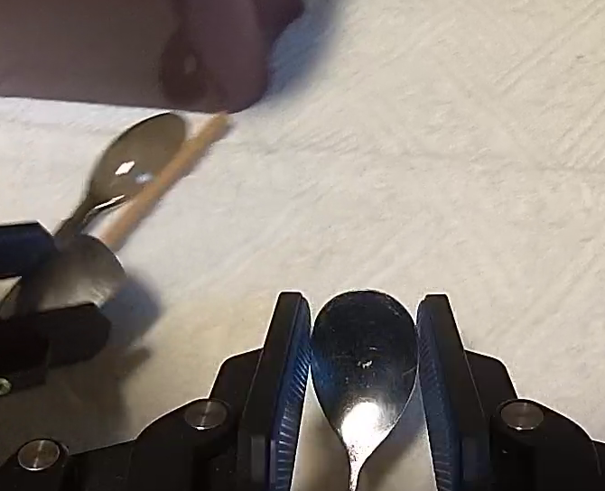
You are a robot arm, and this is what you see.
The spot at (277,440) has a depth from the camera of nine centimetres.
From the lens, the spot at (83,81) is about twenty-three centimetres away.
distance from the spot at (91,407) to the spot at (395,103) is roughly sixteen centimetres
